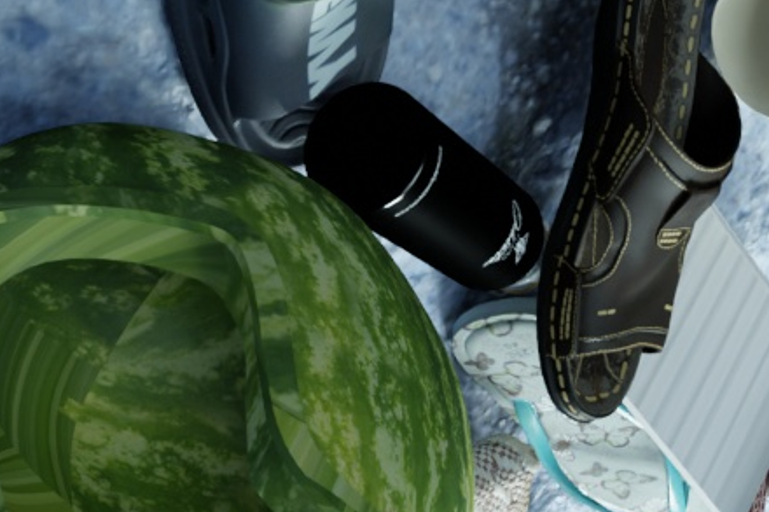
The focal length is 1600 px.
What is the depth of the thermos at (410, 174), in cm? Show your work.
Opposite edges: (322, 105), (529, 276)
Physical size parallel to the image plane: about 13.6 cm
Size in pixels = sqrt((529 - 322)^2 + (276 - 105)^2) = 268 px
Depth = focal length * physical size / size in pixels = 1600 * 13.6 / 268 = 81.2 cm
